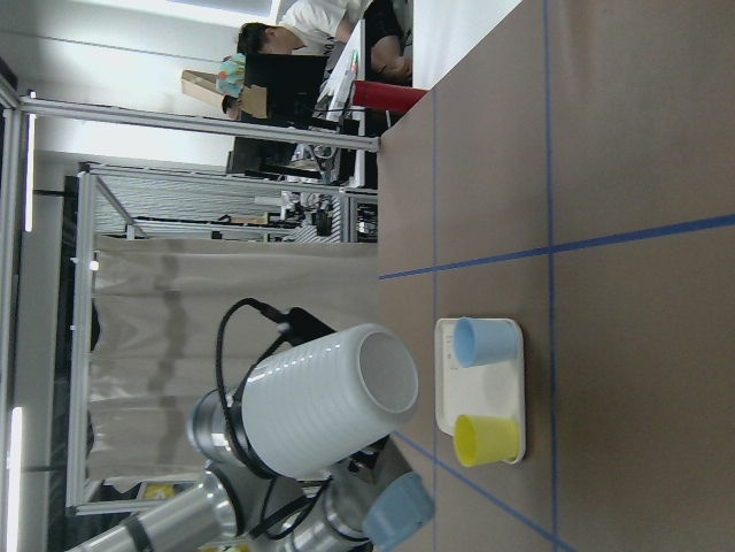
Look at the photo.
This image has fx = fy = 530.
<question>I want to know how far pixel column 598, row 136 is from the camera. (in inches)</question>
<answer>Roughly 25.9 in from the viewpoint.</answer>
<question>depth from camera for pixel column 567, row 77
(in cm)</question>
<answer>Its depth is about 71.9 cm.</answer>
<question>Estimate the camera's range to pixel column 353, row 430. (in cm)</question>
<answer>38.0 cm, roughly.</answer>
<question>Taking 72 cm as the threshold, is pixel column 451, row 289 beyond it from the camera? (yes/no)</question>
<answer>yes</answer>
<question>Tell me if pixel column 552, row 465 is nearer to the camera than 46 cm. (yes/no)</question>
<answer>no</answer>
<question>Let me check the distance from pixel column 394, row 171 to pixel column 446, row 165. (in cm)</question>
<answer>32.8 cm</answer>
